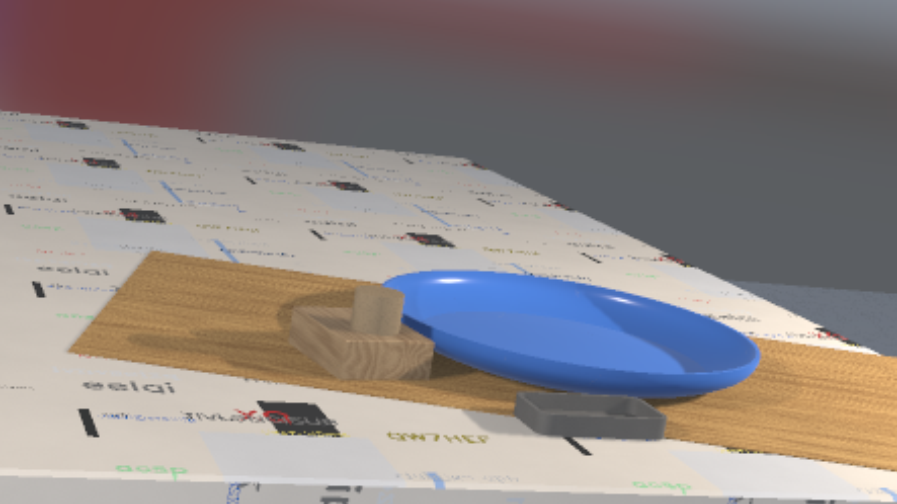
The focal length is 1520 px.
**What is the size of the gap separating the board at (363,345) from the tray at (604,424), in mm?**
54

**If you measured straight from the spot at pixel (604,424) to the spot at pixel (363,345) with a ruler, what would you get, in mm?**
122

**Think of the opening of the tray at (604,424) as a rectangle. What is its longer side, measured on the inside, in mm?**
63

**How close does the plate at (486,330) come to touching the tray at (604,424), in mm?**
7

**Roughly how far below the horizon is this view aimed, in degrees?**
10

